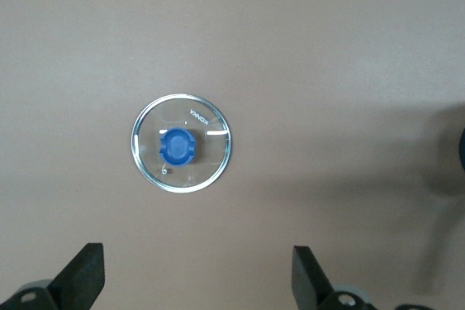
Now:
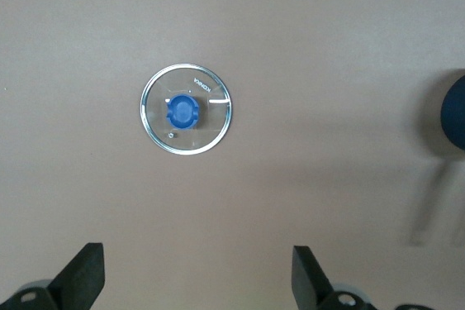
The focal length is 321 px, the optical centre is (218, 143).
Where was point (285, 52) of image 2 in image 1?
[289, 82]
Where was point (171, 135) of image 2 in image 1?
[164, 172]
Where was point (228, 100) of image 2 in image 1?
[227, 132]
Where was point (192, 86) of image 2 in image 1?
[188, 118]
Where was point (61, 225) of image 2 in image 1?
[42, 268]
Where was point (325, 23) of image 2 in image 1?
[332, 51]
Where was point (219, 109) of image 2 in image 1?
[217, 143]
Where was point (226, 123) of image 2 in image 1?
[225, 158]
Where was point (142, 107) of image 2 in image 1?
[134, 138]
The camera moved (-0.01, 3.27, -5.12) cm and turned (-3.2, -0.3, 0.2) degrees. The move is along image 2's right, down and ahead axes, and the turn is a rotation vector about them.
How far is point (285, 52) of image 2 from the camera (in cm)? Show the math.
Match in image 1: (289, 82)
Lens distortion: small
Without the rotation = (289, 82) rotated by (3.2, 0.3, -0.2) degrees = (291, 63)
Parallax in y = 63 - 52 = 11 px
Pixels from centre = 63 - 143 = -80 px
Depth = (focal length * move down - pixels from centre * move ahead) / parallax = (321 * 3.27 - (-80) * (-5.12)) / 11 = (1049.67 - 409.6) / 11 = 640.07 / 11 = 58.2 cm
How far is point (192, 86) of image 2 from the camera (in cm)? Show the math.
Match in image 1: (188, 118)
Lens distortion: small
Without the rotation = (188, 118) rotated by (3.2, 0.3, -0.2) degrees = (189, 100)
Parallax in y = 100 - 86 = 14 px
Pixels from centre = 100 - 143 = -43 px
Depth = (focal length * move down - pixels from centre * move ahead) / parallax = (321 * 3.27 - (-43) * (-5.12)) / 14 = (1049.67 - 220.16) / 14 = 829.51 / 14 = 59.3 cm
